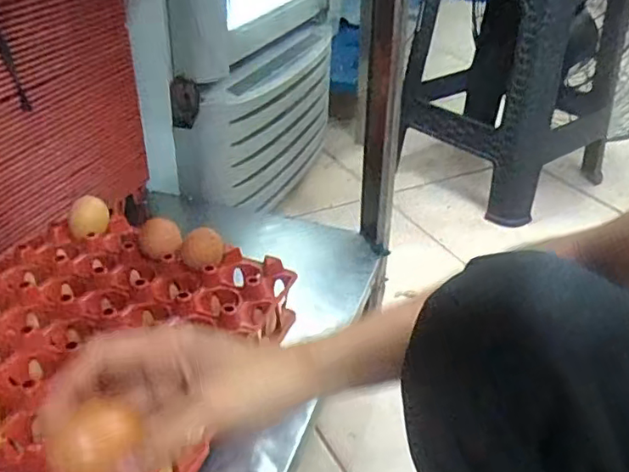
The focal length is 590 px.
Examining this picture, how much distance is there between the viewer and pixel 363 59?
5.143ft

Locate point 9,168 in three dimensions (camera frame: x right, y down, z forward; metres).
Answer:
(-0.343, -0.076, 0.662)

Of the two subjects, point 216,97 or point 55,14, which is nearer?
point 55,14

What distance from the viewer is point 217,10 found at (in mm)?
1148

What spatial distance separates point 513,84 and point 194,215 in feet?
1.98

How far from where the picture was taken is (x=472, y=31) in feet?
4.36

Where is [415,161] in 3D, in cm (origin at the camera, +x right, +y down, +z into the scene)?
(23.6, -17.3, 138.7)

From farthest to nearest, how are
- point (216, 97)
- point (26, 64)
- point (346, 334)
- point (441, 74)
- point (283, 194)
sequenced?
point (441, 74) > point (283, 194) > point (216, 97) > point (26, 64) > point (346, 334)

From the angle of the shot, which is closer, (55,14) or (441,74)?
(55,14)

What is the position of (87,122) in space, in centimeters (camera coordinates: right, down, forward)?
(-28.1, -14.0, 73.2)

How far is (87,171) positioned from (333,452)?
459mm

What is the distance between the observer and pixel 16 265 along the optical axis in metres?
0.59

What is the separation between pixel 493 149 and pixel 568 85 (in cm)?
32.6

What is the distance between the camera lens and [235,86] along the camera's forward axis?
92.9 centimetres

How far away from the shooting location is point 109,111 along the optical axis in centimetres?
76.6

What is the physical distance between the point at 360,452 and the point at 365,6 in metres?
1.27

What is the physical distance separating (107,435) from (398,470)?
17.05 inches

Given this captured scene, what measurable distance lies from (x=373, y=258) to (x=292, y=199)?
16.99 inches

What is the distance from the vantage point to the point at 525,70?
3.426ft

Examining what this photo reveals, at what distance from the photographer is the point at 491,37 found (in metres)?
1.39

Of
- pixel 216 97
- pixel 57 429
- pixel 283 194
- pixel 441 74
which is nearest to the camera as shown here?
pixel 57 429

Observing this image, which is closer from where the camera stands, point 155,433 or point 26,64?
point 155,433

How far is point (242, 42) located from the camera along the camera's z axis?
4.225 ft
